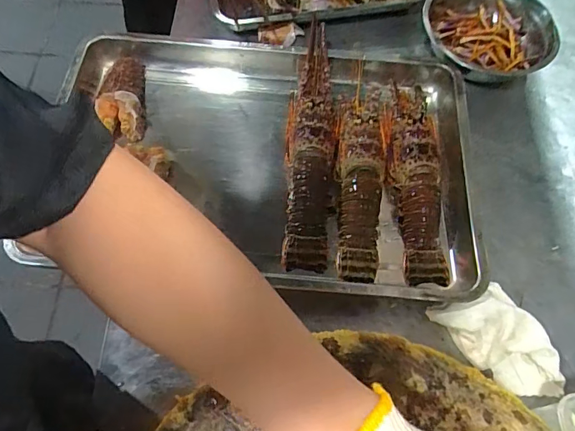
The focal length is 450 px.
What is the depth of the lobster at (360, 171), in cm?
62.5
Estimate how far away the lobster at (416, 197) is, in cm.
62.0
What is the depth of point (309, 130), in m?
0.611
